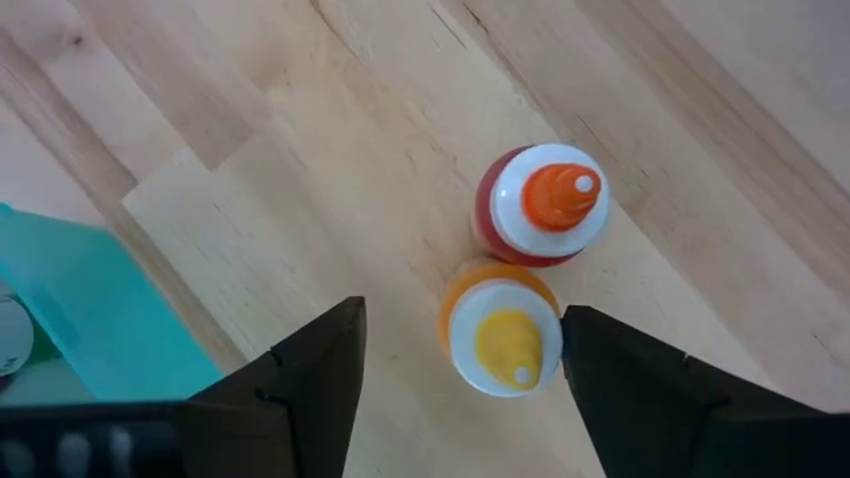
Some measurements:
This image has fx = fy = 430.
<question>In the image, should the orange-capped bottle at <542, 203> move up or down to reach the yellow-capped bottle at <500, 340>?</question>
<answer>Down.</answer>
<question>Is the gripper to the left or right of the orange-capped bottle at <542, 203> in the image?</question>
<answer>Left.</answer>
